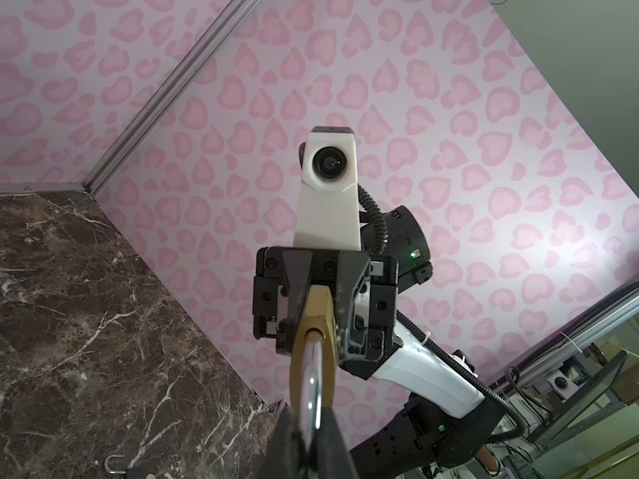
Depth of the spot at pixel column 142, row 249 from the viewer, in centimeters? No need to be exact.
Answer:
83 centimetres
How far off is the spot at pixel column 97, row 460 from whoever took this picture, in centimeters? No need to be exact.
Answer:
42 centimetres
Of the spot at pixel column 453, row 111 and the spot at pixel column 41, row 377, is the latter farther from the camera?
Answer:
no
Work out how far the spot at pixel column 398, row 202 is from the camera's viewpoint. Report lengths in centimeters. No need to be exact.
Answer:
77 centimetres
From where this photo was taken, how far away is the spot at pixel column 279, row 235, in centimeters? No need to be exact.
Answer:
80 centimetres
